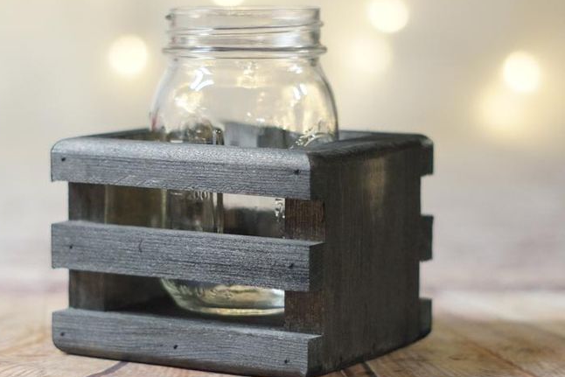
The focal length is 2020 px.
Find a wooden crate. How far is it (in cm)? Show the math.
Pixel: (311, 259)
Opposite edges: (54, 254), (429, 251)
Span in pixels = sqrt((429 - 54)^2 + (254 - 251)^2) = 375 px
True span: about 15.2 cm
Depth = focal length * true span / span in pixels = 2020 * 15.2 / 375 = 81.9 cm
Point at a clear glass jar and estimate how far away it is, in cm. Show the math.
Pixel: (240, 109)
Opposite edges: (216, 311), (253, 7)
Span in pixels = sqrt((253 - 216)^2 + (311 - 7)^2) = 306 px
True span: about 12.8 cm
Depth = focal length * true span / span in pixels = 2020 * 12.8 / 306 = 84.5 cm
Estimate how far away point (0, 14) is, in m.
1.092
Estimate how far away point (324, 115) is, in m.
0.855
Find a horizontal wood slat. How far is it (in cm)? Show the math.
Pixel: (185, 254)
Opposite edges: (52, 244), (319, 268)
Span in pixels = sqrt((319 - 52)^2 + (268 - 244)^2) = 268 px
True span: about 10.8 cm
Depth = focal length * true span / span in pixels = 2020 * 10.8 / 268 = 81.4 cm
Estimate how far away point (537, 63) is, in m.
1.072
